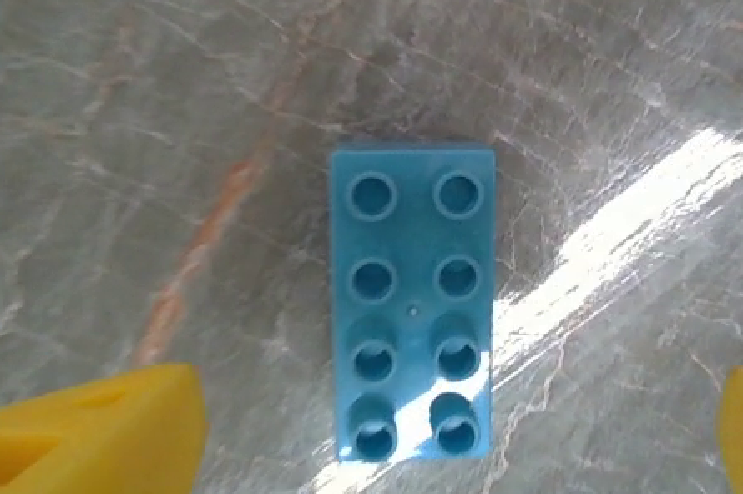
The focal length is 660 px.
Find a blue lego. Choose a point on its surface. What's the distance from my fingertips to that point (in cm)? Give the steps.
Where the fingertips would meet: pixel (459, 396), depth ~ 9.4 cm
Blue lego: pixel (411, 302), depth ~ 12.8 cm
Ahead = object depth - fingertip depth = 12.8 - 9.4 = 3.4 cm
Right of the fingertips ~ -0.9 cm
Down from the fingertips ~ -0.6 cm
Distance = sqrt(ahead**2 + right**2 + down**2) = sqrt(3.4**2 + (-0.9)**2 + (-0.6)**2) = 3.6 cm
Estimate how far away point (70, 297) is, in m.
0.138
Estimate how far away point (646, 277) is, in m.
0.154
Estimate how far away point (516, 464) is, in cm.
15.6
